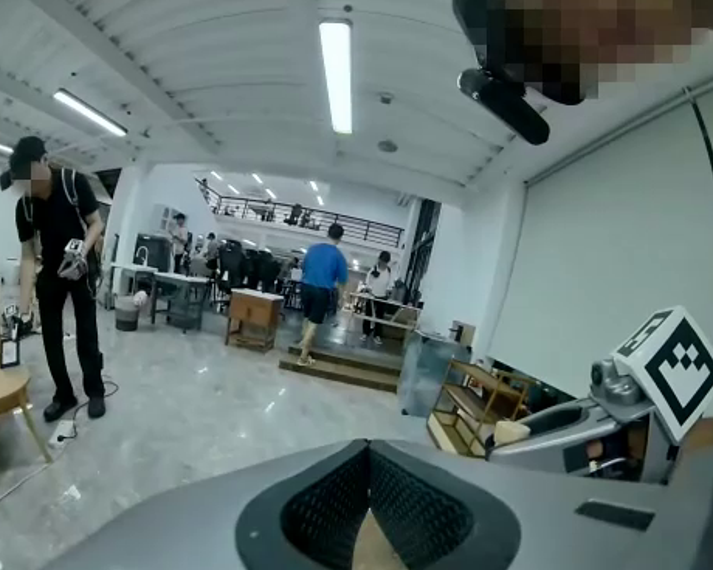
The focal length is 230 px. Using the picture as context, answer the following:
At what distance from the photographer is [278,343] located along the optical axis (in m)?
3.17

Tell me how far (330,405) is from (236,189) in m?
4.79

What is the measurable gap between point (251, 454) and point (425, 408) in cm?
152.6

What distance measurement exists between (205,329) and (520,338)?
3905 mm

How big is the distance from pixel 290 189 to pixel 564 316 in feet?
16.29

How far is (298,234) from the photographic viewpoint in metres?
4.85

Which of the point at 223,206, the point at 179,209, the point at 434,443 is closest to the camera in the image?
the point at 434,443

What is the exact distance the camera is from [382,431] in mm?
1596

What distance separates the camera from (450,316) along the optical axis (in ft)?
8.87

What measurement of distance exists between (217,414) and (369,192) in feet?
14.42

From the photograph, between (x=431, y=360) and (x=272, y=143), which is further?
(x=272, y=143)

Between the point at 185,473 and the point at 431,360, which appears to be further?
the point at 431,360

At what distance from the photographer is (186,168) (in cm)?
399.6

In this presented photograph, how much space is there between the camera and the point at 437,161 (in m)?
2.73

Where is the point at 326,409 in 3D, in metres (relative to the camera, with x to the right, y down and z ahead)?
(-0.264, 1.048, 1.788)

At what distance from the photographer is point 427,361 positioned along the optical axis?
197.2 centimetres

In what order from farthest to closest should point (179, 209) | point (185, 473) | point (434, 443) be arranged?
point (179, 209), point (434, 443), point (185, 473)

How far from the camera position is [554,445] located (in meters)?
0.11

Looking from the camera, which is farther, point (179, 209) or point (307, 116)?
point (179, 209)

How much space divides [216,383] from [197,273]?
2626mm

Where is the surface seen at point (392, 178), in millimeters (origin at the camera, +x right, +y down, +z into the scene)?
(482, -1454, 3118)

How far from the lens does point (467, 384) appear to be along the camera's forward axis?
6.252ft

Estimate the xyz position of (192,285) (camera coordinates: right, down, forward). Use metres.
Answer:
(-2.303, -0.058, 2.971)
